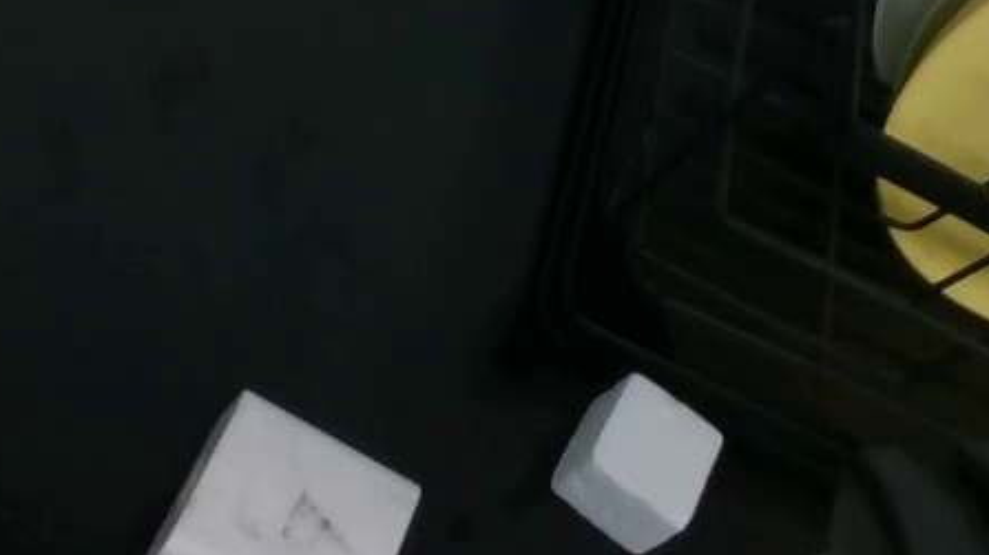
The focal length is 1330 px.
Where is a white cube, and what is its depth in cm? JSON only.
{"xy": [640, 454], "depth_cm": 38.3}
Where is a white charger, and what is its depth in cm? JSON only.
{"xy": [282, 536], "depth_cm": 32.0}
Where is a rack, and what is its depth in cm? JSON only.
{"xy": [724, 255], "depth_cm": 45.4}
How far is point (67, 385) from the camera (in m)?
0.348
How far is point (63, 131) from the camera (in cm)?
38.9
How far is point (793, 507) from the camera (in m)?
0.429
